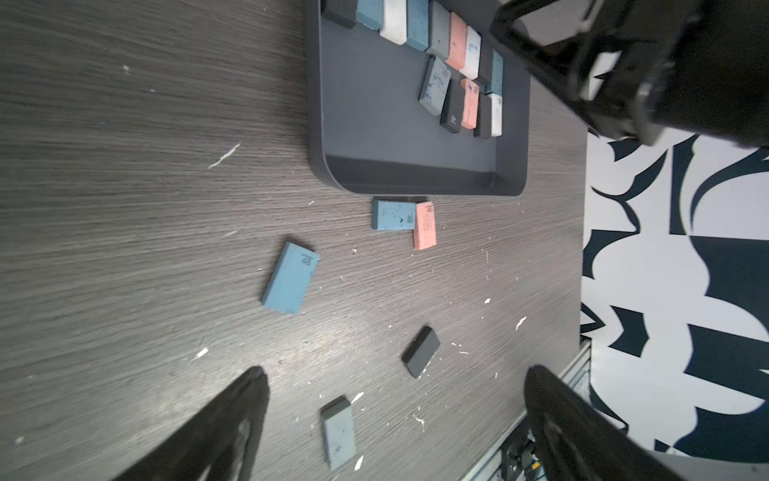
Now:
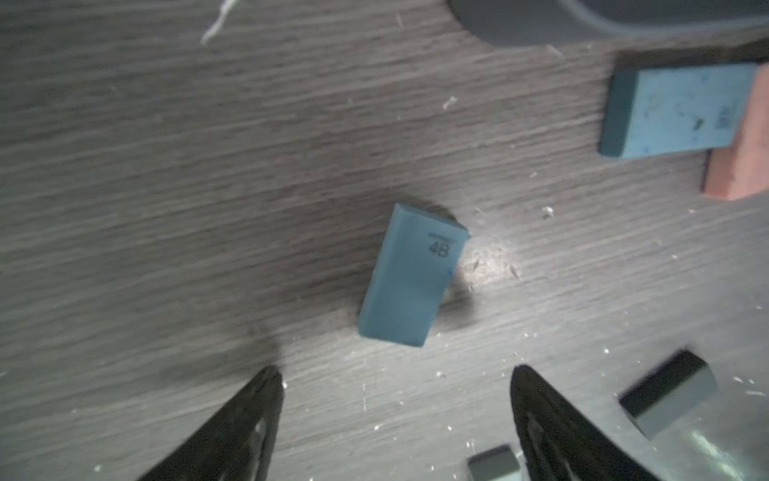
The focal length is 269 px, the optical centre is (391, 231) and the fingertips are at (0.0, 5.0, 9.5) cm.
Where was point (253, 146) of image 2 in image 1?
[221, 210]
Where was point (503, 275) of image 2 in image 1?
[336, 281]
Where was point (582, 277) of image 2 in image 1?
[372, 284]
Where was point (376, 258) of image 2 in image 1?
[274, 268]
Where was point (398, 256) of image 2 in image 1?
[286, 264]
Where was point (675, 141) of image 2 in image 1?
[395, 225]
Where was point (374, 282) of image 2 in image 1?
[274, 277]
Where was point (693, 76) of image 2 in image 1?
[396, 204]
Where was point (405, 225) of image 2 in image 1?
[291, 249]
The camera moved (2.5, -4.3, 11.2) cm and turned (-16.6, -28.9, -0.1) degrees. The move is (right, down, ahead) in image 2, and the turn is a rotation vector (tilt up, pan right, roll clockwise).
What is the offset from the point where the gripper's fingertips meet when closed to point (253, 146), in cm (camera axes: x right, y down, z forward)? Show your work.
Same point in image 1: (221, 210)
Lens distortion: small
Corrected for the turn = (221, 210) rotated by (16.6, 28.9, 0.1) degrees = (371, 136)
Shift in x = 371 - 253 = 118 px
Pixels from centre = 371 - 391 = -20 px
Depth = (focal length * move right - pixels from centre * move ahead) / shift = (269 * 2.5 - (-20) * 11.2) / 118 = (672.5 - (-224)) / 118 = 896.5 / 118 = 7.6 cm
Right of the camera = (x - centre x) * depth / focal length = (253 - 391) * 7.6 / 269 = -3.9 cm
Down from the camera = (y - centre y) * depth / focal length = (146 - 231) * 7.6 / 269 = -2.4 cm
From the fingertips = (right, down, depth) - fingertips = (-3.9, -2.4, 7.6) - (0.0, 5.0, 9.5) = (-3.9, -7.4, -1.9) cm
Between the fingers? no
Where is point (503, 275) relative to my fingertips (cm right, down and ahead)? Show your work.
Same point in image 1: (336, 281)
Lens distortion: small
Corrected for the turn = (336, 281) rotated by (16.6, 28.9, 0.1) degrees = (476, 201)
Shift in y = 201 - 275 = -74 px
Pixels from centre = 201 - 231 = -30 px
Depth = (focal length * move down - pixels from centre * move ahead) / shift = (269 * (-4.3) - (-30) * 11.2) / (-74) = (-1156.7 - (-336)) / (-74) = -820.7 / (-74) = 11.1 cm
Right of the camera = (x - centre x) * depth / focal length = (503 - 391) * 11.1 / 269 = 4.6 cm
Down from the camera = (y - centre y) * depth / focal length = (275 - 231) * 11.1 / 269 = 1.8 cm
From the fingertips = (right, down, depth) - fingertips = (4.6, 1.8, 11.1) - (0.0, 5.0, 9.5) = (4.6, -3.2, 1.6) cm
Between the fingers? no
